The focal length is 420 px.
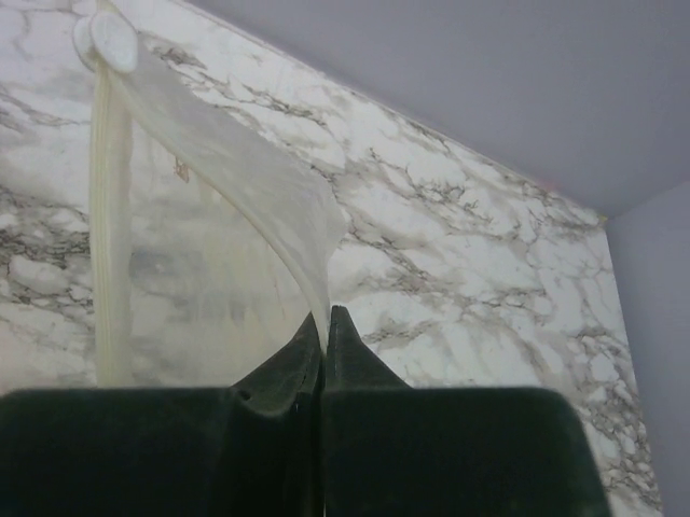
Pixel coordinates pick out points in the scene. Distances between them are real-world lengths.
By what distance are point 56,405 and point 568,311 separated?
647 millimetres

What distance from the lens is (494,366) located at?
19.02 inches

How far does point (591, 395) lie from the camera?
54.3 cm

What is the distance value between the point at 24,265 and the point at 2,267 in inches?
0.49

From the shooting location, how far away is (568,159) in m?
0.634

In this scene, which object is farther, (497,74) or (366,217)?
(497,74)

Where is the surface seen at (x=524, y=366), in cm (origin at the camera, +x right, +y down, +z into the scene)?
(21.3, 12.8, 50.7)

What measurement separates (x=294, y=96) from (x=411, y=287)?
0.852 ft

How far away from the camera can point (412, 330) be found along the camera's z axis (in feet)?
1.471

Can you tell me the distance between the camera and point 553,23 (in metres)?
0.454

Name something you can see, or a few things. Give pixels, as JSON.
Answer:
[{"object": "zipper", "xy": [109, 215]}]

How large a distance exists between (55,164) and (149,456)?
39.4 cm

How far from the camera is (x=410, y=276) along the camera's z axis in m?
0.475

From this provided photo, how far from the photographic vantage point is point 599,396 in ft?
1.806

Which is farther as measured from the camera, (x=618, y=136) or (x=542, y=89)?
(x=618, y=136)

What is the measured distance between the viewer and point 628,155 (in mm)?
613

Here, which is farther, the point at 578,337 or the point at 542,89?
the point at 578,337

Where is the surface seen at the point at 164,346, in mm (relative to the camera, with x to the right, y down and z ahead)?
(-142, 66, 326)
